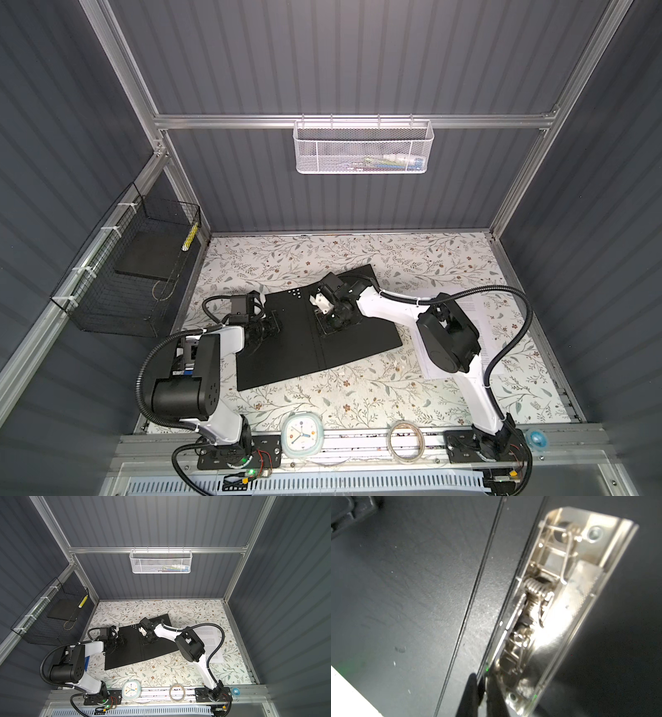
Is the gripper pointing at the metal clip at (562,598) tightly enough, meaning within 0.04 m? Answer yes or no. No.
